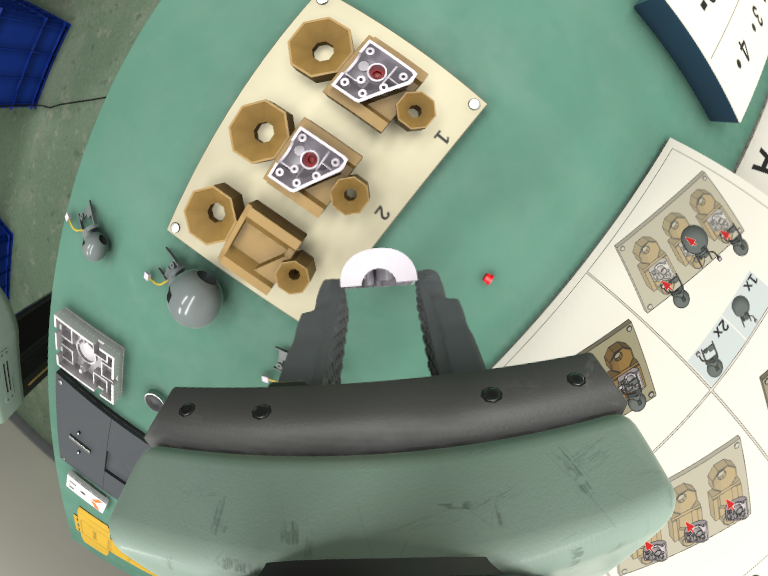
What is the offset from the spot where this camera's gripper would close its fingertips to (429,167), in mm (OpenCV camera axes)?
(30, -78, 43)

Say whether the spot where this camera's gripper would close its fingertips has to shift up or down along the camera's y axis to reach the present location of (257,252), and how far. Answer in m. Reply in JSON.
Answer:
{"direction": "up", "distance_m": 0.025}

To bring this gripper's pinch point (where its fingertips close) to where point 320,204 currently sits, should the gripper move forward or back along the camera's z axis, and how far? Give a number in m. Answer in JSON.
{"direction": "forward", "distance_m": 0.032}

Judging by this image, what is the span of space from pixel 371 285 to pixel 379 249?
2.8 centimetres

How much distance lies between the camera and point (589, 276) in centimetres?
23.1

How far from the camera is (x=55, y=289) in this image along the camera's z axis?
24.1 centimetres

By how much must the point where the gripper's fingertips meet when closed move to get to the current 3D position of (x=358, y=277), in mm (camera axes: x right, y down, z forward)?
(-10, -7, -15)

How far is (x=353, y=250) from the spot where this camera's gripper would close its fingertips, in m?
0.071

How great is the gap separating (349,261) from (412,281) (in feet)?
0.105

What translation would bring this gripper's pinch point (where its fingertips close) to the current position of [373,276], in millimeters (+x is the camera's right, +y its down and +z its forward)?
(-4, -8, -4)

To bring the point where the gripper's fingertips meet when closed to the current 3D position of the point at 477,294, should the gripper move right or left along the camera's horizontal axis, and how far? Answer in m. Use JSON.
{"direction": "right", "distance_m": 0.071}

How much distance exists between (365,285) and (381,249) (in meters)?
0.020

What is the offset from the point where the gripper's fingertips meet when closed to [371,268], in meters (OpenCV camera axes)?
(-0.004, -0.011, -0.015)

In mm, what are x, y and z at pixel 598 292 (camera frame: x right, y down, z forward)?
(160, 3, 223)

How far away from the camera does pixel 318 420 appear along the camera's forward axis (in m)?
0.067

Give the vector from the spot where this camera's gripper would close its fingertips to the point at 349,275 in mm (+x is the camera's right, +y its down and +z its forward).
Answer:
(-14, -8, -15)

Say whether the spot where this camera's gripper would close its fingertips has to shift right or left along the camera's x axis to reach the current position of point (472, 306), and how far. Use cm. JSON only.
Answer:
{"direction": "right", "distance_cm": 6.8}

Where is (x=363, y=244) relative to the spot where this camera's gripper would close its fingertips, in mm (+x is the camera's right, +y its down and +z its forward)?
(-12, -31, 62)

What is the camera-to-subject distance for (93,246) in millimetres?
205

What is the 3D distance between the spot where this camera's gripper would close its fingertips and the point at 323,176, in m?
0.073
